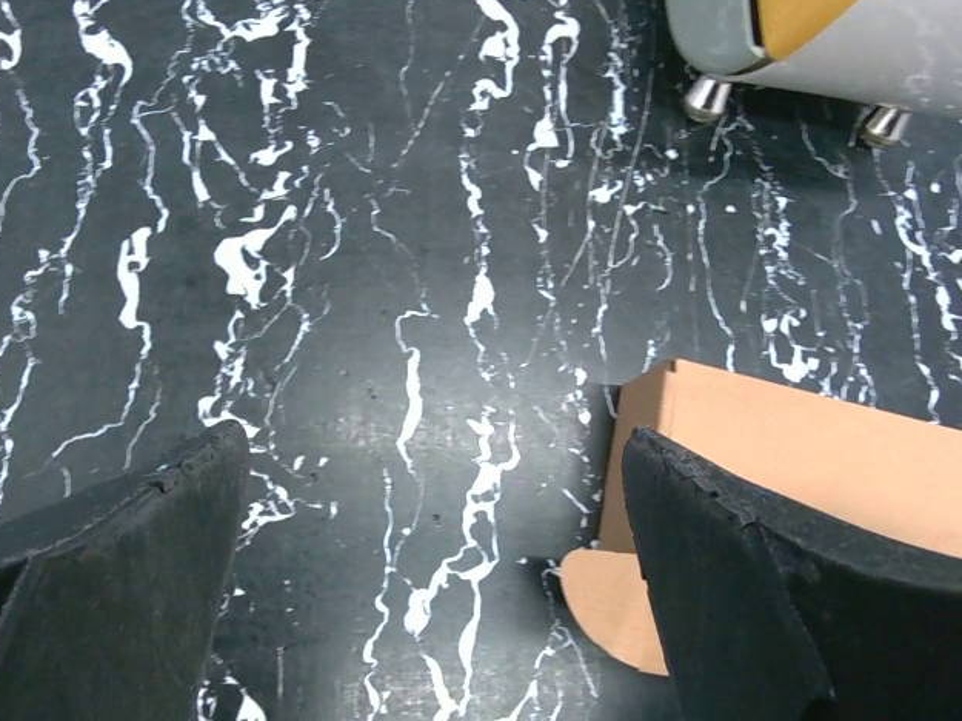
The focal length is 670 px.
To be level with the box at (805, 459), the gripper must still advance 0.083 m.
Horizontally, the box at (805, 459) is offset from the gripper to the right.
